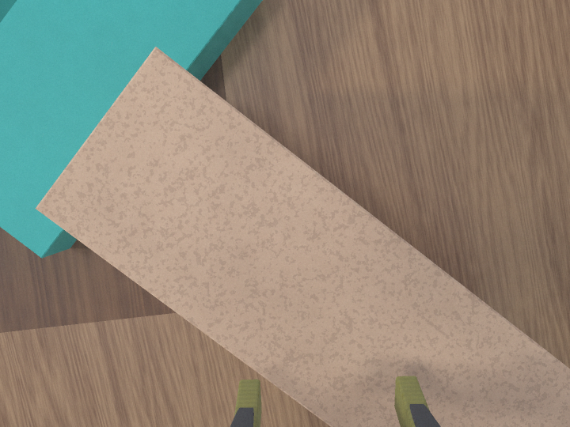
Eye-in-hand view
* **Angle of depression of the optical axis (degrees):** 86
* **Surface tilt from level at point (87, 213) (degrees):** 0
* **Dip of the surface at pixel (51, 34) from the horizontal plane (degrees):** 0
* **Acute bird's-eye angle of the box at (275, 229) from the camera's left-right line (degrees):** 38
